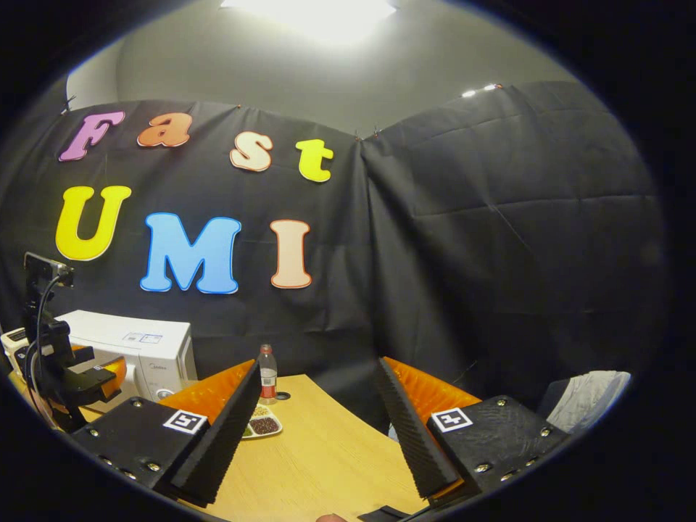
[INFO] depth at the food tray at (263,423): 40.5 cm
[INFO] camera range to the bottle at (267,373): 53.3 cm
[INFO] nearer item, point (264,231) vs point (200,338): Point (200,338)
